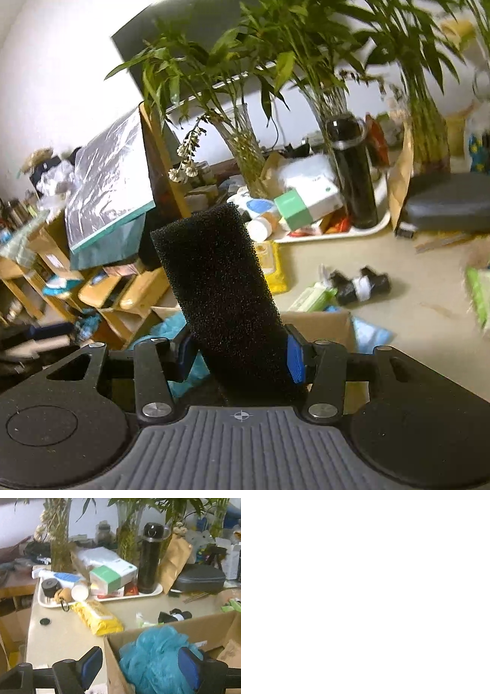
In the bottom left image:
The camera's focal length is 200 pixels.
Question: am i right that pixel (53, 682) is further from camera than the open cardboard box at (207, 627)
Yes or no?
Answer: no

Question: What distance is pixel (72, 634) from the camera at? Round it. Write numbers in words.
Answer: twenty inches

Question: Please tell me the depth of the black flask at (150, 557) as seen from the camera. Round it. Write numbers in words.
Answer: twenty-five inches

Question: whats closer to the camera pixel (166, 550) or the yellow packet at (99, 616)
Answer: the yellow packet at (99, 616)

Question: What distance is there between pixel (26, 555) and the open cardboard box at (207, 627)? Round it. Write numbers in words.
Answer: thirty-six inches

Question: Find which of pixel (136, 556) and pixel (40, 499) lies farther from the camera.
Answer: pixel (40, 499)

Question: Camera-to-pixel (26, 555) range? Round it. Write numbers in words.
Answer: thirty-six inches

